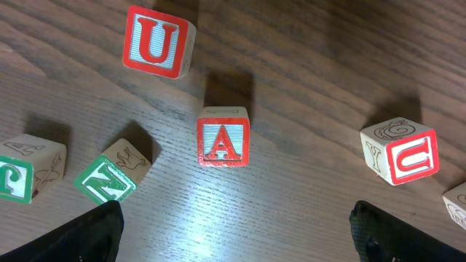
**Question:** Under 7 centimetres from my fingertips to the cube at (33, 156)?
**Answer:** no

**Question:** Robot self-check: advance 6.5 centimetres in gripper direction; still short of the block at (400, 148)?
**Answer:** no

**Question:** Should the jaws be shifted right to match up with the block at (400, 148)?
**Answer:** yes

